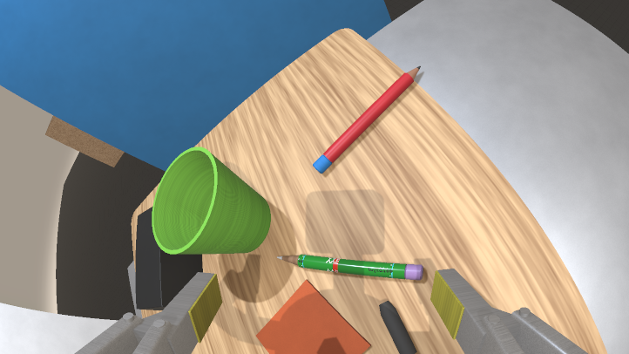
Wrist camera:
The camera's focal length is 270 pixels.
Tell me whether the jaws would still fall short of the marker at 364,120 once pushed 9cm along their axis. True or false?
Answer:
true
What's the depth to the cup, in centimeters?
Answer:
22.8cm
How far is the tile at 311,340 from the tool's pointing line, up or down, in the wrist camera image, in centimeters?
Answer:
7.7cm down
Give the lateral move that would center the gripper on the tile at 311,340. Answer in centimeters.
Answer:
1.0cm left
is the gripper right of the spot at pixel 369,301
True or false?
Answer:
false
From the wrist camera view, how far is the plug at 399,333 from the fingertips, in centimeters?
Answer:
7.1cm
